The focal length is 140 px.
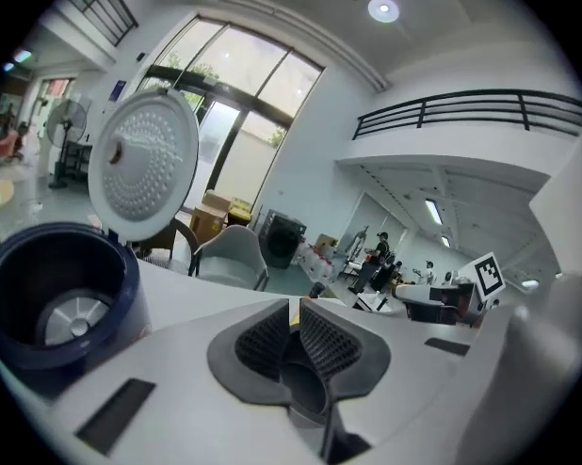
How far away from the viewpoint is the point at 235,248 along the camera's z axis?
1266mm

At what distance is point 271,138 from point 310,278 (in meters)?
3.647

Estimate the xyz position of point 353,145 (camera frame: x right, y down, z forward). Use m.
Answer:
(1.539, -2.156, 3.048)

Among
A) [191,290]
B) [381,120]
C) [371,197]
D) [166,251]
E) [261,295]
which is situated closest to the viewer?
[191,290]

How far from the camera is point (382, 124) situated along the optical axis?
2.685 meters

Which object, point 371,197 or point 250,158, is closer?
point 250,158

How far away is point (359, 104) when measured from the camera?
3.254 metres

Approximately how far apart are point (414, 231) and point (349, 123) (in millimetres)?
5603

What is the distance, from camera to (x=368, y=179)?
414.7cm

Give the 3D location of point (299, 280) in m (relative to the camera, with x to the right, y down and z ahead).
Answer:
(0.191, 1.055, 3.028)

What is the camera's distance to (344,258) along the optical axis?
3885mm

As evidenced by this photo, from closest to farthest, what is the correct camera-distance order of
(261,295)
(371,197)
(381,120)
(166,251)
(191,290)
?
(191,290), (261,295), (166,251), (381,120), (371,197)

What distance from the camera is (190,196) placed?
10.514 feet

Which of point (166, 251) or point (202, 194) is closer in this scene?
point (166, 251)

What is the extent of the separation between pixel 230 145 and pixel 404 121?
13.390ft

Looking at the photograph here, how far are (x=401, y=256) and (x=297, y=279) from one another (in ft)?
19.156

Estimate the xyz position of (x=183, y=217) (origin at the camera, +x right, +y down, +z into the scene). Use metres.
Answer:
(-2.552, -0.338, 2.955)

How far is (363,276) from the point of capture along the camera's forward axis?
4086 millimetres

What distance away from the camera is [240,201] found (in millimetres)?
3603

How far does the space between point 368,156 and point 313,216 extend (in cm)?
211.2

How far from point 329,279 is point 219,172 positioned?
153.30 inches

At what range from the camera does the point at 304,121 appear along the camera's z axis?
3125 mm
